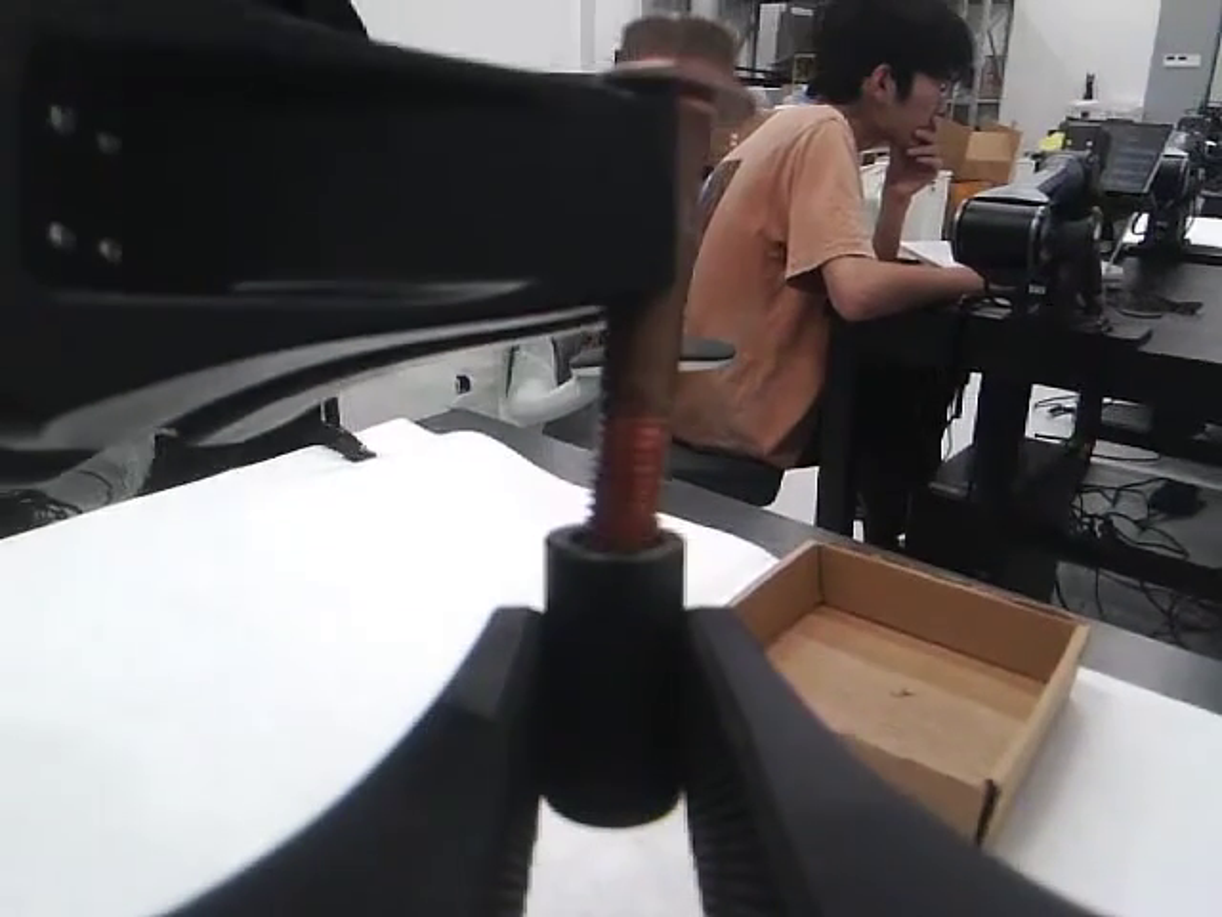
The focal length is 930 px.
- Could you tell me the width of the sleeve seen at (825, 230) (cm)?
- 12.2 cm.
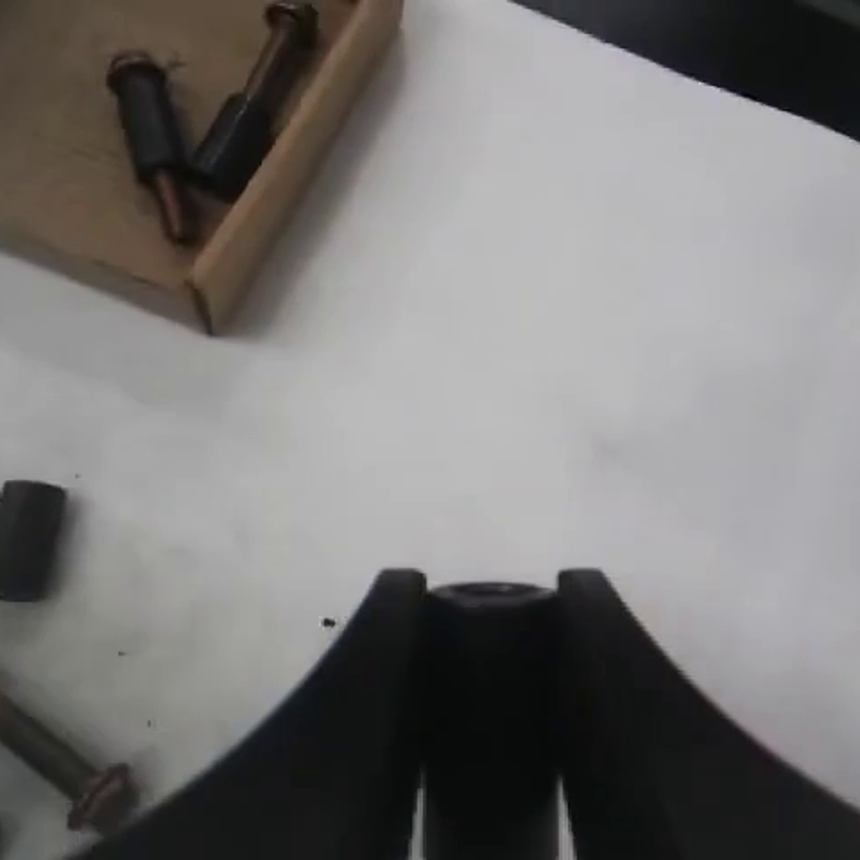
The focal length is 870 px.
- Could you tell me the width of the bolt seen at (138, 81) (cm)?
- 1.7 cm.
